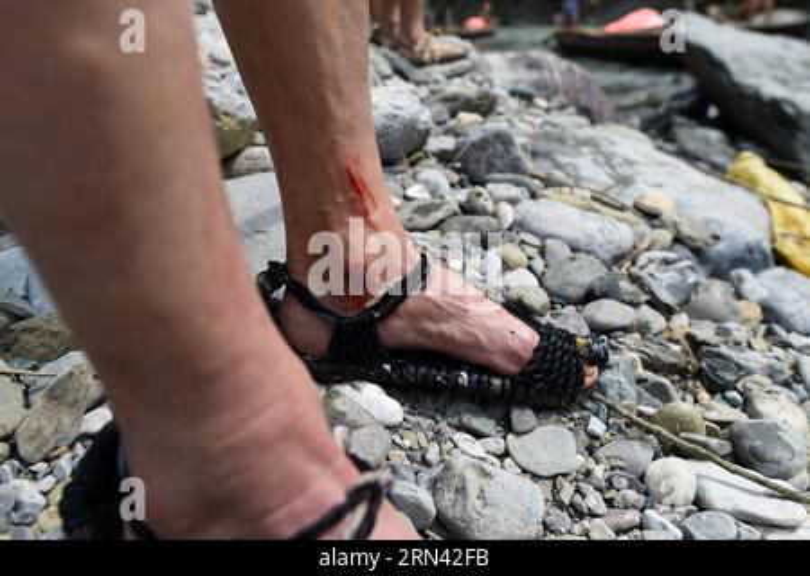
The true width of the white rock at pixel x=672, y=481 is 3.8 cm.
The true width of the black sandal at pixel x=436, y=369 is 9.3 cm.
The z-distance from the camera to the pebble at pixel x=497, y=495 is 75.6 cm.
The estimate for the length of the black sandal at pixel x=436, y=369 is 24.0 cm.
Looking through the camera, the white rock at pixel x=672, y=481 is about 81.6 cm away.
